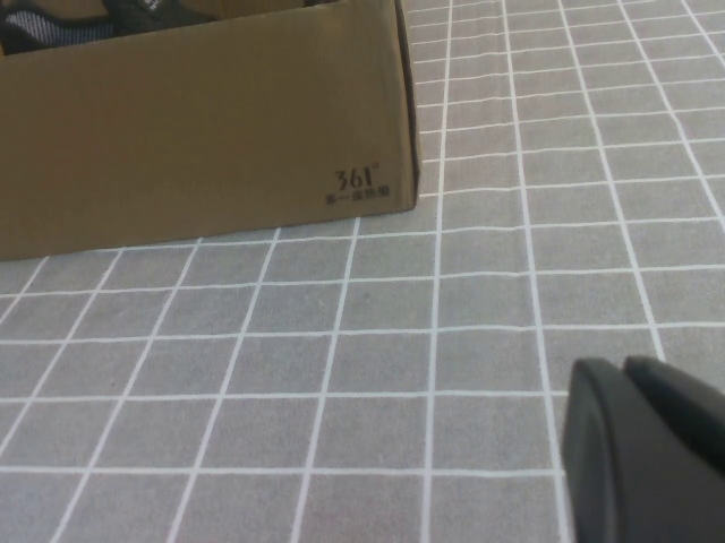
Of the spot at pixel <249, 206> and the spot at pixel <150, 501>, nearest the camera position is the spot at pixel <150, 501>.
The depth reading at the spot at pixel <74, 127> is 35.9 cm.
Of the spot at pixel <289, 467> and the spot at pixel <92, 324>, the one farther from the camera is the spot at pixel <92, 324>.
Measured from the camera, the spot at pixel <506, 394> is 28.7 cm away.
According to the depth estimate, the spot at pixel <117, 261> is 40.6 cm from the camera.
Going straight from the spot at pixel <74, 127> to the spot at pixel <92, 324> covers 10.4 cm.
